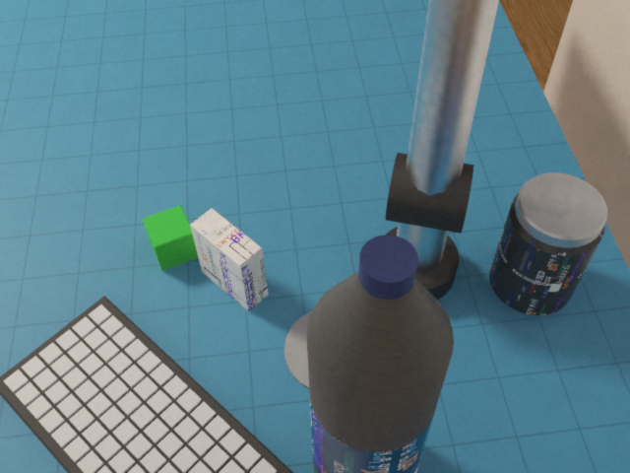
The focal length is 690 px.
Question: How far away from the viewer does the box at (230, 259) sit? In centimeters, please.
Answer: Approx. 63.7 centimetres.

Question: Along the viewing direction, how far away is the cube at (170, 236)? In centimeters, please.
Answer: Approx. 70.0 centimetres.

Question: What's the distance from my viewpoint to the bottle at (376, 364)? In centimeters, please.
Answer: Approx. 37.6 centimetres.

Question: What depth does the camera see point (88, 413) at? In centimeters, please.
Answer: Approx. 61.4 centimetres.

Question: Now find how far point (558, 405) is from the bottle at (376, 364). In centimeters, please.
Answer: Approx. 32.7 centimetres.

Question: whether the jar at (547, 242) is farther from the viewer than point (467, 24)
Answer: Yes.

Question: Which sits in front relative to the camera, point (99, 358) or point (411, 445)?
Answer: Point (411, 445).

